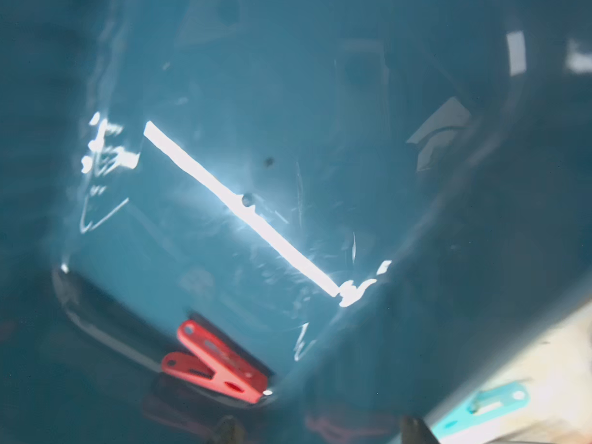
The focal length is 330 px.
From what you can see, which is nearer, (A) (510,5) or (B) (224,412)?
(A) (510,5)

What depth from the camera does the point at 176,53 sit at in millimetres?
125

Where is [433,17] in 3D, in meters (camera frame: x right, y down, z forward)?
(0.045, -0.062, 0.103)

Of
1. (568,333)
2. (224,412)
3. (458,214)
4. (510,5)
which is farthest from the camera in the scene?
(224,412)

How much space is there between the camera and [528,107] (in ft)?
0.332

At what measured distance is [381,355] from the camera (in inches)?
4.69

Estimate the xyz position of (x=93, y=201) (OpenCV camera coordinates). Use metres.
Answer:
(-0.092, -0.009, 0.158)

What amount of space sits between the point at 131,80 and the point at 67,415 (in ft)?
0.445

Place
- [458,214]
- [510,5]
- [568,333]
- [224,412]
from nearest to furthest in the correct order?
[510,5], [458,214], [568,333], [224,412]

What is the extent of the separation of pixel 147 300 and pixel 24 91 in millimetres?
100

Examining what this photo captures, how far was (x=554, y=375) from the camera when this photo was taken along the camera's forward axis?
15.3 centimetres

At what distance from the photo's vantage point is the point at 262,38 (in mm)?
117

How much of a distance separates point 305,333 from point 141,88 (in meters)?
0.124

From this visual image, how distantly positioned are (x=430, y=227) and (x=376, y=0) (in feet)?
0.255

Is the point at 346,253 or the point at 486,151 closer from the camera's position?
the point at 486,151

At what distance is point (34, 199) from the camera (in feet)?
0.482

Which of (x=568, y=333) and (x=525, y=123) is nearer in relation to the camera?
(x=525, y=123)

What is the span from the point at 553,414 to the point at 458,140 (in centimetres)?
15.7

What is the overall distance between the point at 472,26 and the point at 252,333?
0.510ft

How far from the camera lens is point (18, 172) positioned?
0.134 m

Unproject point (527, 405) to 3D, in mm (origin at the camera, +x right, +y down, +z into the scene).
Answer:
(126, 93, 164)

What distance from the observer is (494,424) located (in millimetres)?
174

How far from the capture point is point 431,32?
0.345ft
